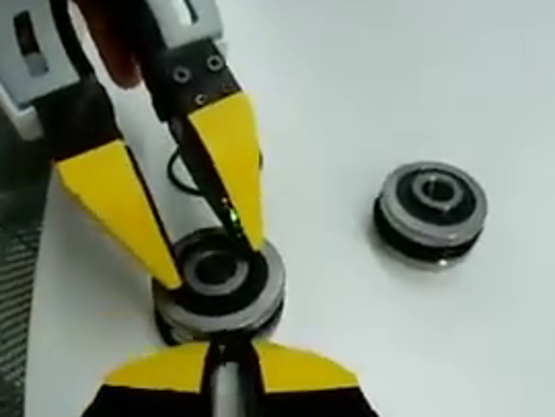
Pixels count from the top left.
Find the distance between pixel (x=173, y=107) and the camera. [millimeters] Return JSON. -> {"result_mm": 128}
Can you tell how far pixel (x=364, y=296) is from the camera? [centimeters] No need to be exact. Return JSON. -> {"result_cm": 15}
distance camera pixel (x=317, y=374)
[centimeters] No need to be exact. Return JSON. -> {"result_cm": 9}
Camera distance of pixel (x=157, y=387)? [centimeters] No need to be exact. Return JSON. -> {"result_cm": 8}
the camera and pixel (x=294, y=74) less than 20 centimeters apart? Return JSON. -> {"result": false}
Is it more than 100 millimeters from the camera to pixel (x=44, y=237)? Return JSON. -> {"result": true}
